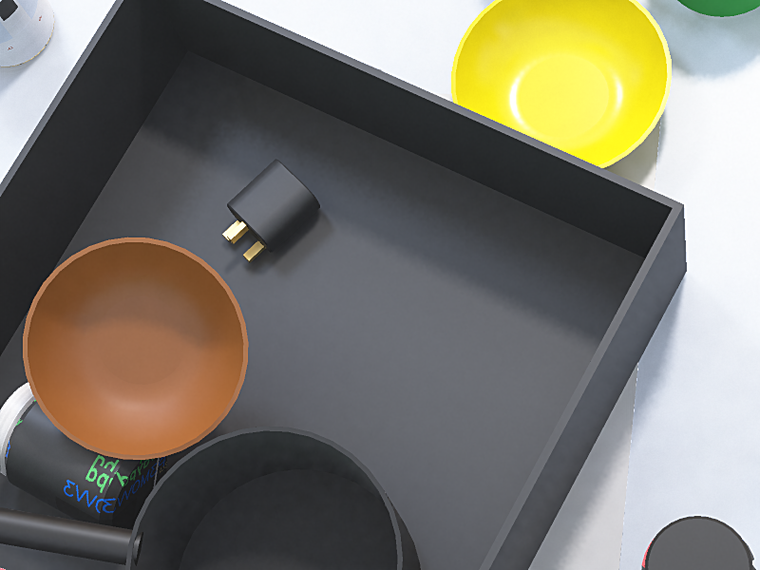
How far from the camera would you say the plug at (x=271, y=209) is? Tell me briefly.
Roughly 1.24 m from the viewpoint.
Who's closer to the camera, the surface at (x=32, y=19) or the surface at (x=522, y=544)? Tell me briefly.
That's the surface at (x=522, y=544).
camera to the bowl at (x=566, y=73) distance pls
Tell me briefly.
Roughly 1.27 m.
